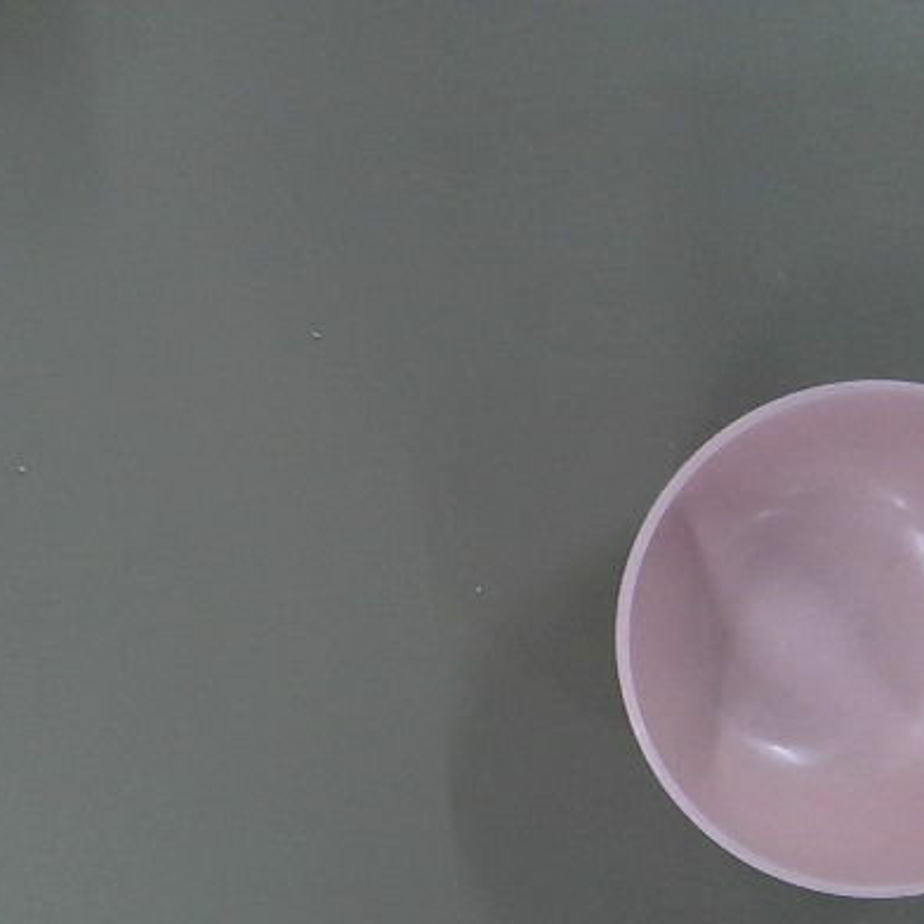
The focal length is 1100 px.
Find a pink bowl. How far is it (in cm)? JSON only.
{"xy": [866, 639], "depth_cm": 32.8}
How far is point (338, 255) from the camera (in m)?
0.337
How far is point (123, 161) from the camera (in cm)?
33.7
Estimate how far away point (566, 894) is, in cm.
33.4
